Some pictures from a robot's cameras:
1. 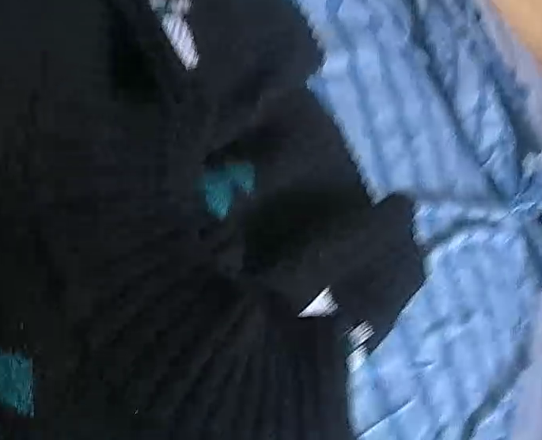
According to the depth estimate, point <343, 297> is 27.5 centimetres from the camera.
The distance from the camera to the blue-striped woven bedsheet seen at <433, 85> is 43.3 centimetres.
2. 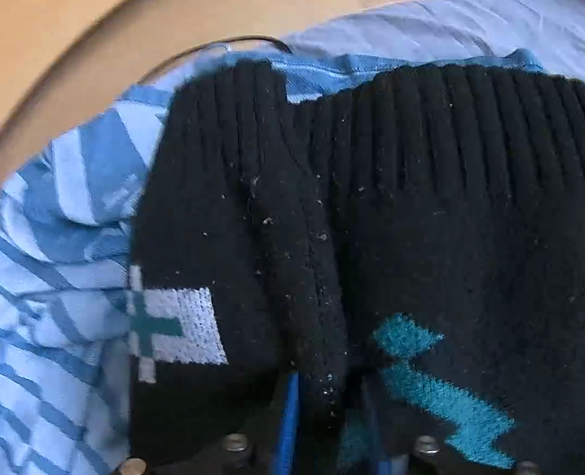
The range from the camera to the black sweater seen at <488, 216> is 10.4 centimetres.
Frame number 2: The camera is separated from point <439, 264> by 10.4 centimetres.
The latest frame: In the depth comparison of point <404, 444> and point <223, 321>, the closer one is point <404, 444>.
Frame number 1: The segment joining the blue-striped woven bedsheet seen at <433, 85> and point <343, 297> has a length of 26.1 centimetres.
